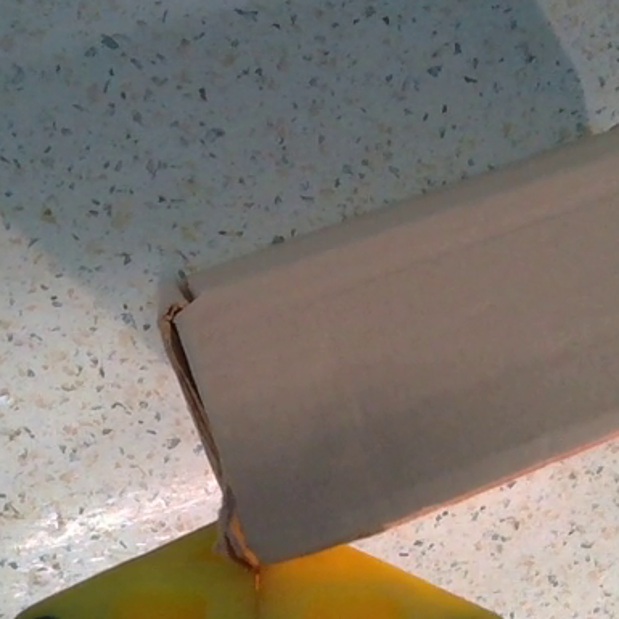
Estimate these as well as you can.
- Looking at the gripper, is the cardboard box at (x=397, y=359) off to its left or its right? Tell me briefly.
- The answer is right.
- what depth is the cardboard box at
Tell me briefly.
- Roughly 7.9 cm from the viewpoint.
